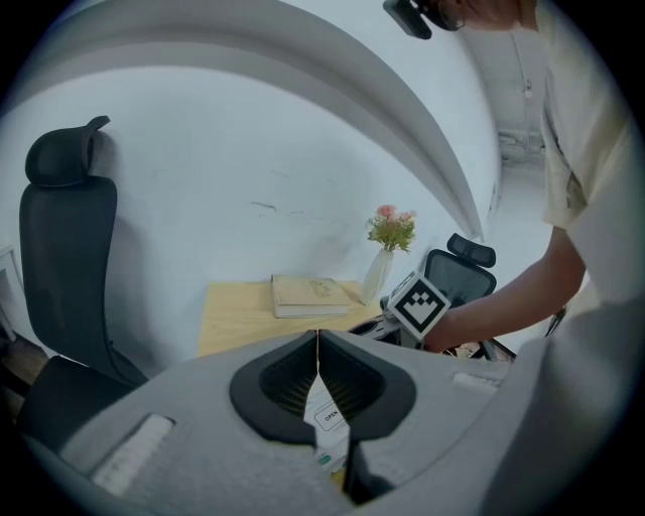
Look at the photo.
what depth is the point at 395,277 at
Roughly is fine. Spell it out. Nine hundred three millimetres.
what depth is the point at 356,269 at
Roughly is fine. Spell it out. Six hundred ninety-four millimetres.
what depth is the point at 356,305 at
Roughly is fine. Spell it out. Five hundred twenty-seven millimetres.
